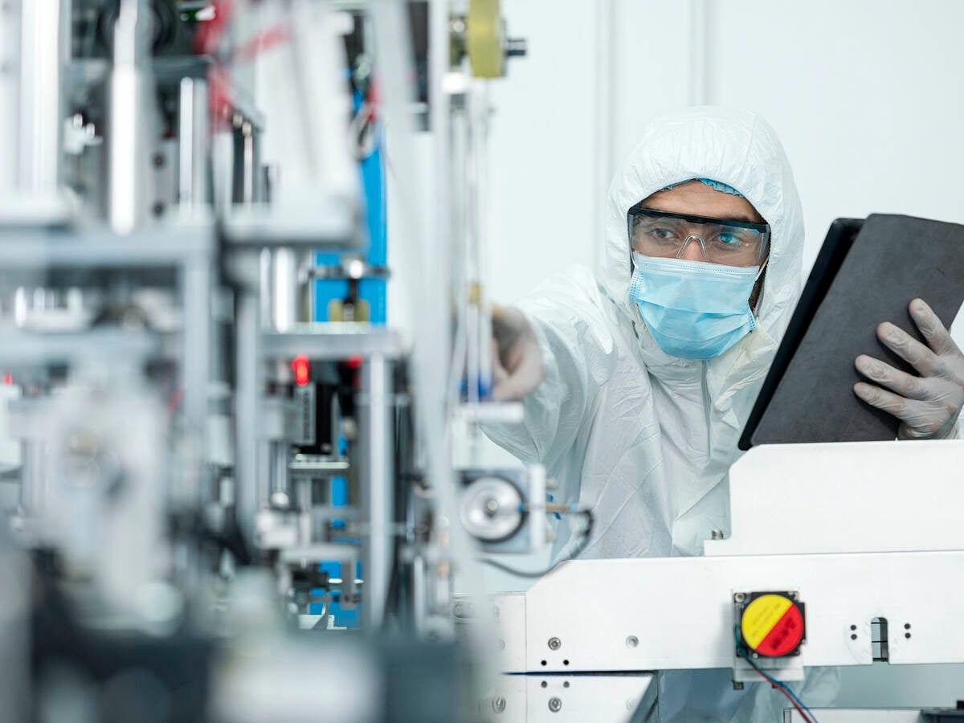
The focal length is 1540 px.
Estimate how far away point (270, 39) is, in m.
1.107
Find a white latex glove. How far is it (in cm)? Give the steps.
Pixel: (514, 355)
Endpoints: (509, 307), (519, 399)
Size in the image = √((519 − 509)² + (399 − 307)²) = 93 px
Actual size ≈ 8.2 cm
Distance = focal length × actual size ÷ size in the image = 1540 × 8.2 ÷ 93 = 135.8 cm
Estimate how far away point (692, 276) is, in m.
1.684
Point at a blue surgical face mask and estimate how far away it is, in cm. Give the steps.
Pixel: (693, 304)
Endpoints: (630, 287), (756, 322)
Size in the image = √((756 − 630)² + (322 − 287)²) = 131 px
Actual size ≈ 14.5 cm
Distance = focal length × actual size ÷ size in the image = 1540 × 14.5 ÷ 131 = 170.5 cm
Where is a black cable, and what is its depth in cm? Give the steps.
Pixel: (555, 565)
Endpoints: (503, 572), (592, 531)
Size in the image = √((592 − 503)² + (572 − 531)²) = 98 px
Actual size ≈ 8.2 cm
Distance = focal length × actual size ÷ size in the image = 1540 × 8.2 ÷ 98 = 128.9 cm
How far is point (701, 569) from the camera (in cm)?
136.4
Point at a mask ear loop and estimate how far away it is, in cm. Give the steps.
Pixel: (761, 290)
Endpoints: (753, 316), (766, 256)
Size in the image = √((766 − 753)² + (316 − 256)²) = 61 px
Actual size ≈ 7.0 cm
Distance = focal length × actual size ÷ size in the image = 1540 × 7.0 ÷ 61 = 176.7 cm
